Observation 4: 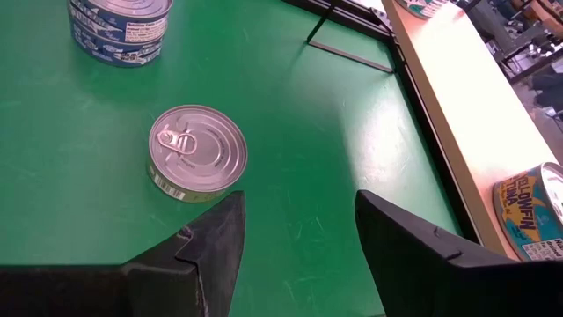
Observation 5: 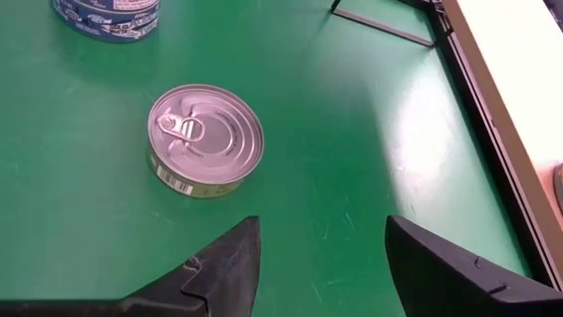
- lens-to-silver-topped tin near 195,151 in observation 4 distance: 24.7 centimeters
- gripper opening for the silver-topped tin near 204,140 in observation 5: 8.3 centimeters
